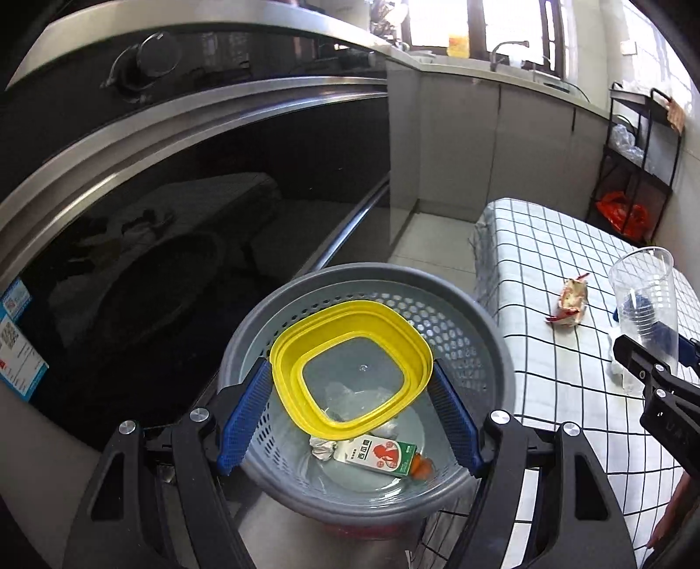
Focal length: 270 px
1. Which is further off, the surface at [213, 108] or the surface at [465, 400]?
The surface at [213, 108]
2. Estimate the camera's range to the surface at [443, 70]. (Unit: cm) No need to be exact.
Approx. 79 cm
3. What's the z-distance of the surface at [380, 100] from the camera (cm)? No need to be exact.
Approx. 56 cm
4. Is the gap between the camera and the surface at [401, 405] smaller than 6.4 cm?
No
